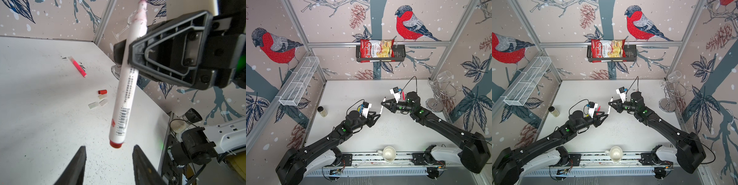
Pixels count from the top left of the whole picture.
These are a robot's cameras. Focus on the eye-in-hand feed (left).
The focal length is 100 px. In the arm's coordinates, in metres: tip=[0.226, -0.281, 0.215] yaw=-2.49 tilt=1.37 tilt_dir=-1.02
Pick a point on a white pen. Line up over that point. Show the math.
White pen: pixel (124, 99)
Spot straight below the gripper: (108, 150)
Error right in the picture ≈ -0.003 m
Error up in the picture ≈ 0.025 m
Picture right, in the arm's axes = (cos(yaw), sin(yaw)) = (cos(-2.49), sin(-2.49)) = (-0.795, -0.606)
Picture up, in the arm's axes = (-sin(yaw), cos(yaw)) = (0.606, -0.795)
Move = error right * picture right + error up * picture up = -0.003 * (-0.795, -0.606) + 0.025 * (0.606, -0.795) = (0.018, -0.018) m
New position = tip + move = (0.226, -0.281) + (0.018, -0.018) = (0.244, -0.299) m
Distance to move = sqrt(0.018^2 + (-0.018)^2) = 0.025 m
Lined up to begin with (within 0.02 m)? 0.025 >= 0.02, so no
